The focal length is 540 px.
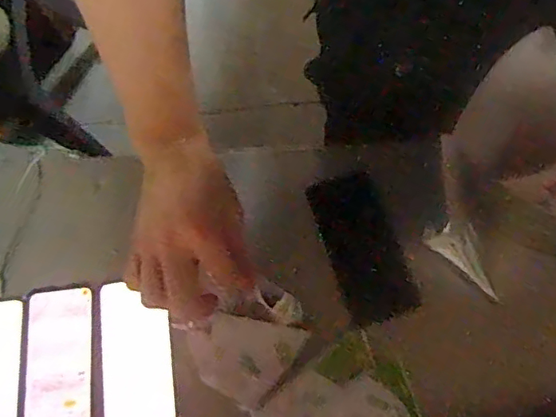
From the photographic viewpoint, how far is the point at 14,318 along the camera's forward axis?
0.611 metres

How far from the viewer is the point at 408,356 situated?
0.539 metres

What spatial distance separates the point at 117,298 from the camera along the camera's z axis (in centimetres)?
59.9

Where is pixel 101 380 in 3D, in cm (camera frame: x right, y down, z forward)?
(-18.2, 17.8, 57.8)

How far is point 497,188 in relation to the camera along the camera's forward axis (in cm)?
51.2

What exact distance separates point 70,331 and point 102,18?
33.8 cm

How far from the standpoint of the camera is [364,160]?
1.813ft

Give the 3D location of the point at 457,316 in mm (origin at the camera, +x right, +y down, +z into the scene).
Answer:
(183, 110, 544)

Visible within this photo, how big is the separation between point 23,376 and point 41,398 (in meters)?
0.031

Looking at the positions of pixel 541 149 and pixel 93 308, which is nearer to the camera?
pixel 541 149

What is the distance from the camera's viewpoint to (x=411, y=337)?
21.42 inches

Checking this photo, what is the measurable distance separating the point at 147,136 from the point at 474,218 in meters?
0.322

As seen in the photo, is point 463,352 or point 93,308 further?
point 93,308

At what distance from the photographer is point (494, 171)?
51.0 cm

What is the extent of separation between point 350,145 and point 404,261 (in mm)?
134

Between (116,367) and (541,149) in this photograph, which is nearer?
(541,149)

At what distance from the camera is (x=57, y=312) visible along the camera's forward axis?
0.602m

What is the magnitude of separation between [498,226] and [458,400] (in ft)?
0.570

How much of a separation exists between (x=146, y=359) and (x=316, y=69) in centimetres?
34.4

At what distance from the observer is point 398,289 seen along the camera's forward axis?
0.556 meters

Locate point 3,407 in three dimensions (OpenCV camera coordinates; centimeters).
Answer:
(-28.0, 20.3, 57.8)

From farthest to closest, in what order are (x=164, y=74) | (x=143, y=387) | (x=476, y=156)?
(x=143, y=387), (x=476, y=156), (x=164, y=74)

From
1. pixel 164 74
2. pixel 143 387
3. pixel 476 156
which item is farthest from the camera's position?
pixel 143 387
